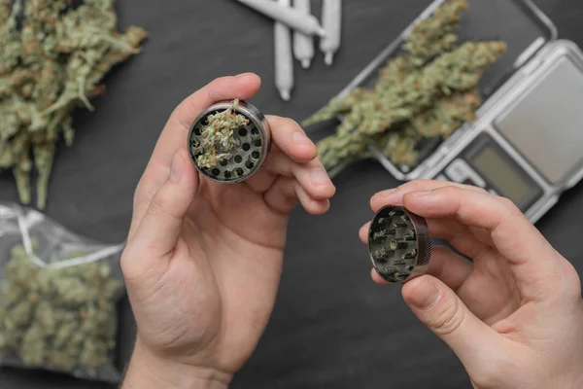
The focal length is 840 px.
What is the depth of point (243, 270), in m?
0.48
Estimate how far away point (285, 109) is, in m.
0.56
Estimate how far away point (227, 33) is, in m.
0.57
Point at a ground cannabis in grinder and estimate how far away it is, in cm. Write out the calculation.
Location: (218, 136)
Edges: (199, 166), (238, 100)
Size in the image = √((238 − 199)² + (166 − 100)²) = 77 px
Actual size ≈ 3.7 cm
Depth = focal length × actual size / size in the image = 840 × 3.7 / 77 = 40.4 cm
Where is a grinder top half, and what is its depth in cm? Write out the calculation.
Location: (229, 141)
Edges: (198, 170), (259, 112)
Size in the image = √((259 − 198)² + (170 − 112)²) = 84 px
Actual size ≈ 4.1 cm
Depth = focal length × actual size / size in the image = 840 × 4.1 / 84 = 41.0 cm
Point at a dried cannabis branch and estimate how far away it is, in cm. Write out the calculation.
Location: (409, 98)
Edges: (320, 157), (500, 42)
Size in the image = √((500 − 320)² + (157 − 42)²) = 214 px
Actual size ≈ 13.1 cm
Depth = focal length × actual size / size in the image = 840 × 13.1 / 214 = 51.4 cm
